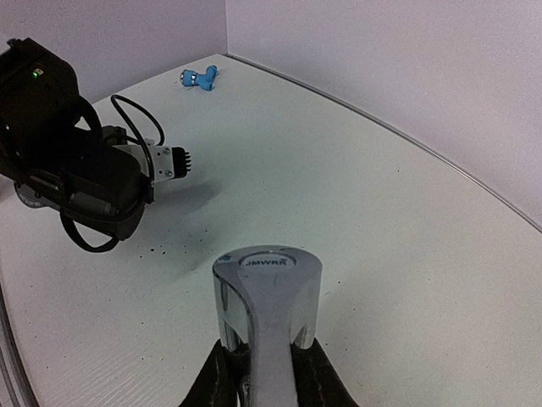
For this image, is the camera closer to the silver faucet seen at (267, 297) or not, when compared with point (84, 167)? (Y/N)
Y

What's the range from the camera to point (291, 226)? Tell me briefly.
Around 37.5 cm.

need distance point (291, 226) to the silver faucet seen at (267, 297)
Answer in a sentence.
I get 30.9 cm.

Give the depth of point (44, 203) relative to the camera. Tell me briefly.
Maybe 19.2 cm.

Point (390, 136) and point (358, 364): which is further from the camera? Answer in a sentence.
That would be point (390, 136).

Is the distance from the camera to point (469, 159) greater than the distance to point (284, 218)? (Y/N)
Y

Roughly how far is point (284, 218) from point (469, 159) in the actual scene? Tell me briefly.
Best guess: 39.3 cm.

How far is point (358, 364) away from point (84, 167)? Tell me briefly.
approx 30.3 cm

